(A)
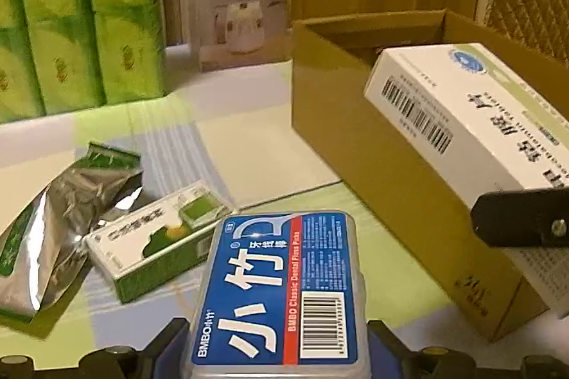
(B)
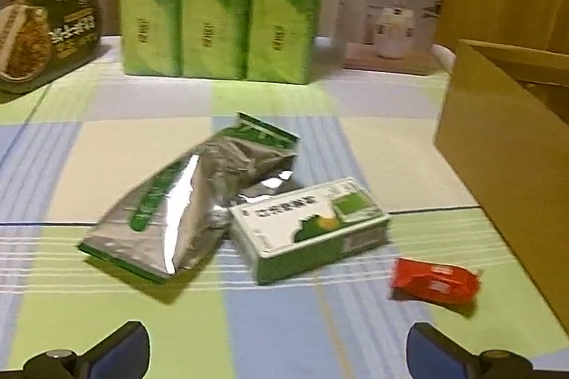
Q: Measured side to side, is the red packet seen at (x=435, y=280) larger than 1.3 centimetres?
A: Yes.
